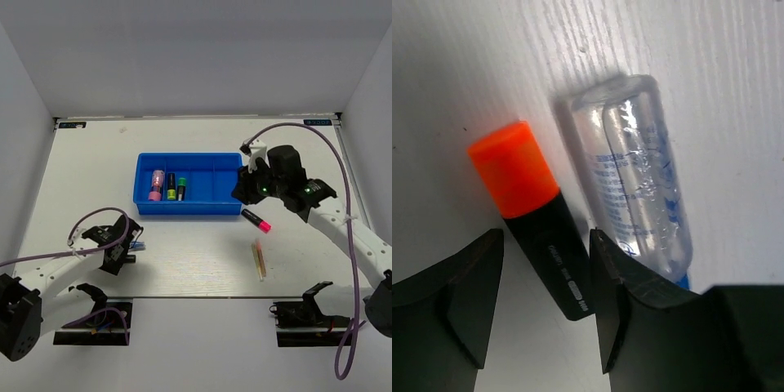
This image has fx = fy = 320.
Query: Is the spot at pixel (564,217) or the spot at pixel (774,170) the nearer one?
A. the spot at pixel (564,217)
B. the spot at pixel (774,170)
Result: A
Query: How far off is the stubby black orange-capped marker at (536,222) from whoever took this picture?
A. 0.227 m
B. 0.076 m
C. 0.132 m
Result: C
Query: What is the distance between the camera and the spot at pixel (585,75)?
A. 0.072 m
B. 0.041 m
C. 0.024 m
D. 0.127 m
Result: D
Query: need distance the spot at pixel (633,95) to the spot at pixel (564,217)
A. 0.057 m
B. 0.088 m
C. 0.134 m
D. 0.038 m
Result: A
Query: Give me the range from the camera to the spot at pixel (633,95).
A. 0.061 m
B. 0.034 m
C. 0.109 m
D. 0.194 m
Result: C
Query: Give me the range from the camera to the spot at pixel (622,322).
A. 0.052 m
B. 0.103 m
C. 0.073 m
Result: C
